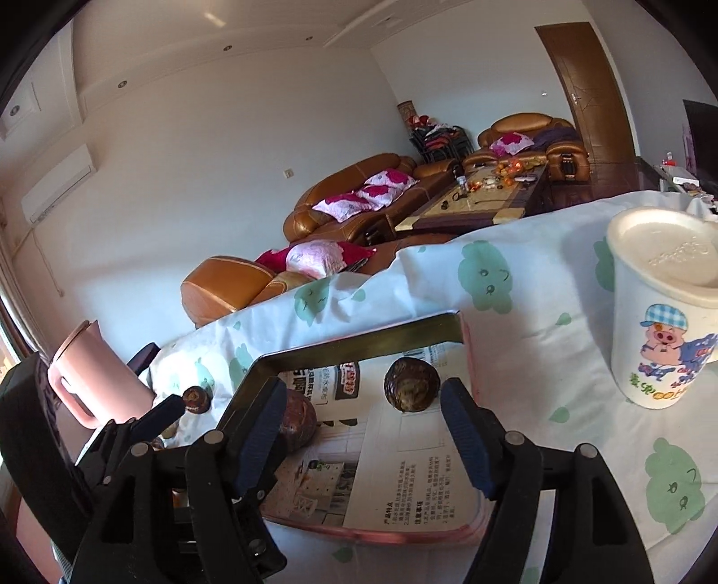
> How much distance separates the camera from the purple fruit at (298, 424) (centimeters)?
18.6 cm.
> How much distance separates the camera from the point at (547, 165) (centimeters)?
158.3 cm.
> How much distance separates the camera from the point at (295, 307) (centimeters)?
28.5 cm.
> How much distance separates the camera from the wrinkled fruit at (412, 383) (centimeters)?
18.5 cm.
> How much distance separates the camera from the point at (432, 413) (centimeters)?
18.0 cm.
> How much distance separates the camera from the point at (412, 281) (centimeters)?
23.5 cm.
